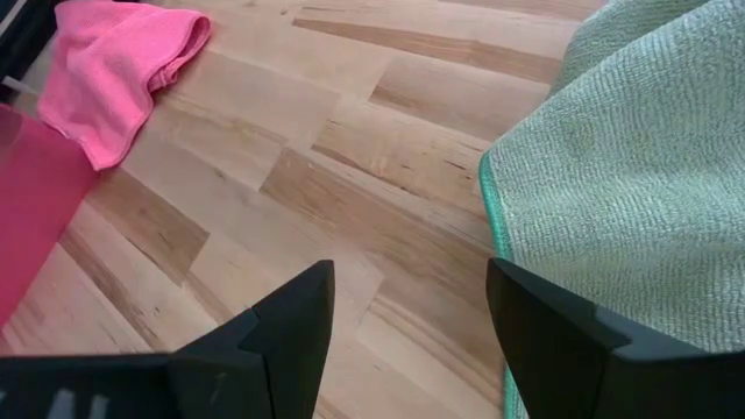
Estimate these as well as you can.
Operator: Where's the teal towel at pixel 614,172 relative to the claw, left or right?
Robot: right
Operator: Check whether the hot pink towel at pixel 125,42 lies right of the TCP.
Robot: no
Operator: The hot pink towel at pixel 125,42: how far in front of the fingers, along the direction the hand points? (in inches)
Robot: roughly 11.7 inches
